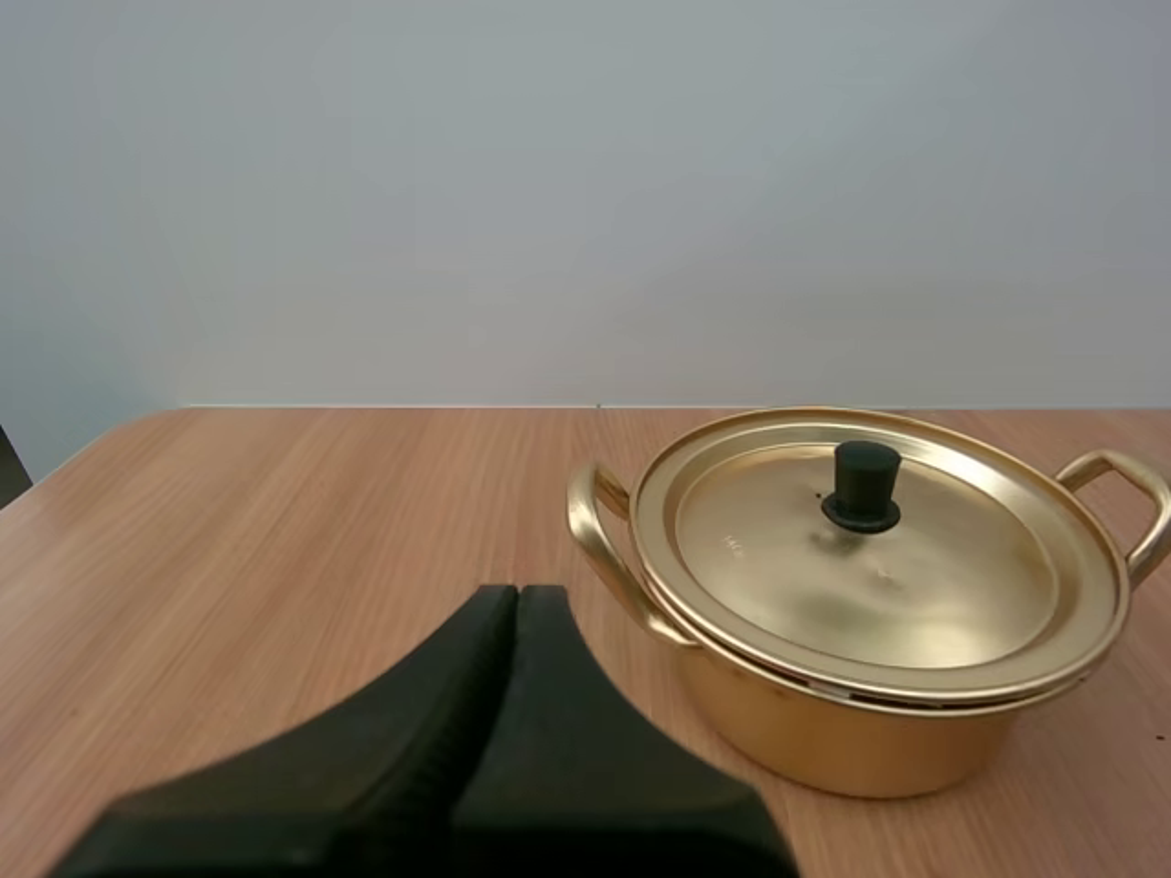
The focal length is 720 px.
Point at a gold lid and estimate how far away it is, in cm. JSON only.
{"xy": [990, 595], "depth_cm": 22.8}
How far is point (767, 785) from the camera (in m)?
0.248
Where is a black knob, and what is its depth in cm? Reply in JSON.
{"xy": [860, 503], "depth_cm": 25.0}
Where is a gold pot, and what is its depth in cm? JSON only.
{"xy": [868, 586], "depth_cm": 23.0}
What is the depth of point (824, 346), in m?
0.478
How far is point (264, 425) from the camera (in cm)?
48.7
